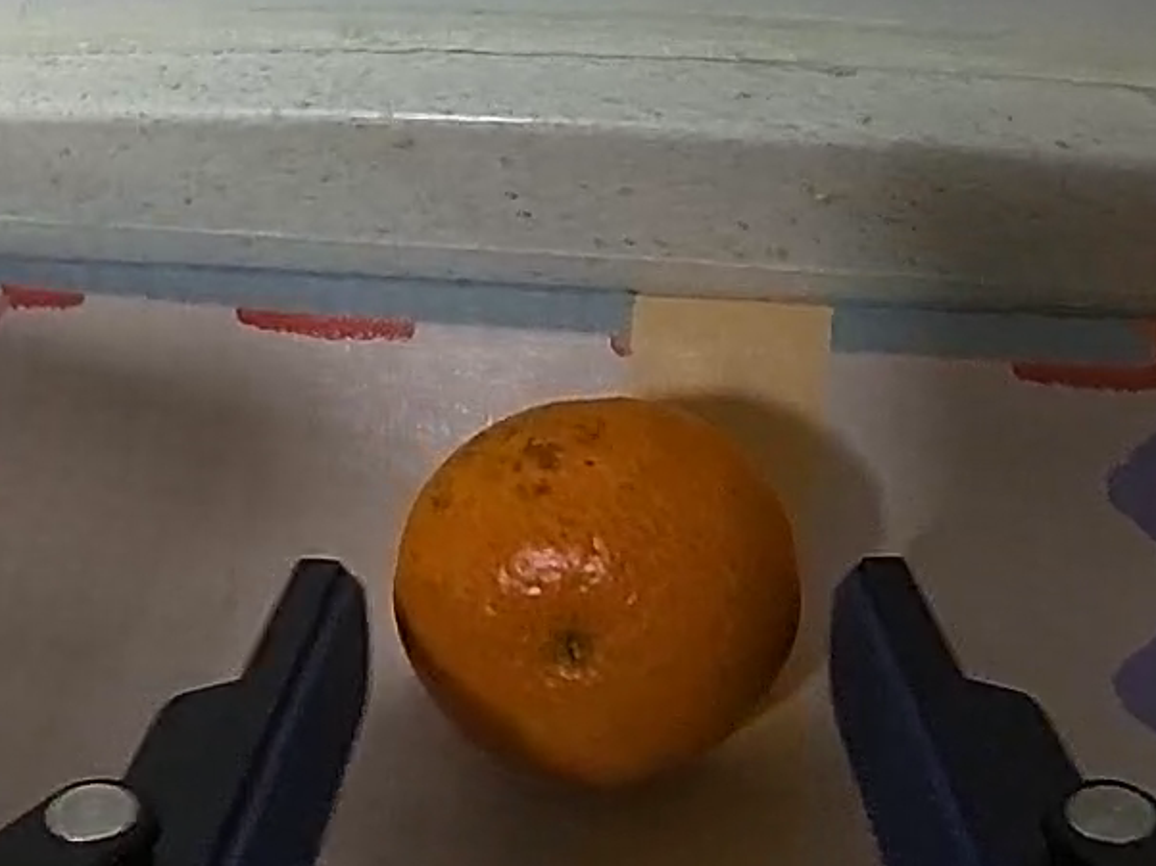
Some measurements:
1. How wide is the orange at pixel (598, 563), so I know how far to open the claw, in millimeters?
about 40mm
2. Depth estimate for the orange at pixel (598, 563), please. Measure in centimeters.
about 10.7cm
